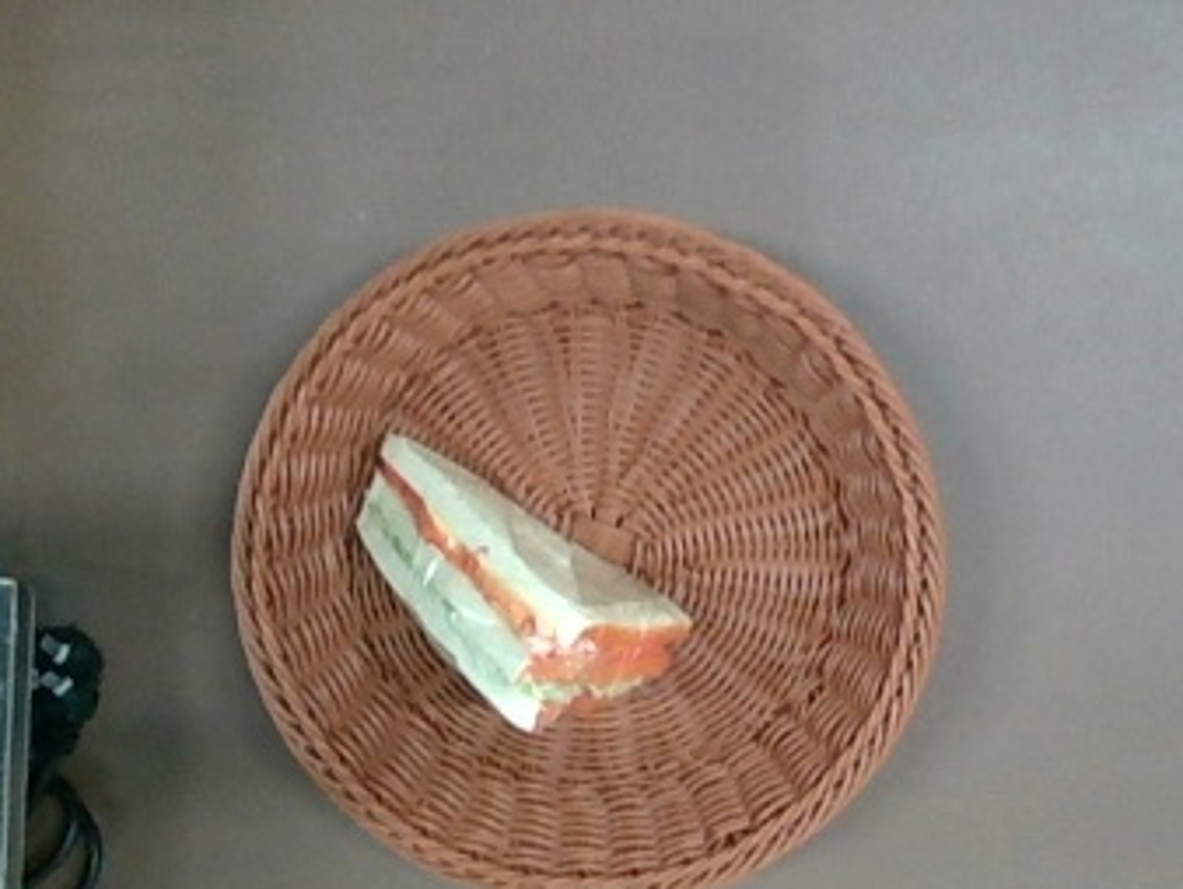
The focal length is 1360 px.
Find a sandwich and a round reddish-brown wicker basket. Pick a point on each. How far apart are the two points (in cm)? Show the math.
Sandwich: pixel (509, 593), depth ≈ 53.5 cm
Round reddish-brown wicker basket: pixel (806, 372), depth ≈ 57.3 cm
Difference in the image plane ≈ 14.9 cm
Depth difference = 57.3 - 53.5 = 3.8 cm
Distance = √(difference in the image plane² + depth difference²) = √(14.9² + 3.8²) = 15.4 cm
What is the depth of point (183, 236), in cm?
59.0
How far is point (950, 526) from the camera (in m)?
0.615
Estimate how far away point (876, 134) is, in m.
0.592
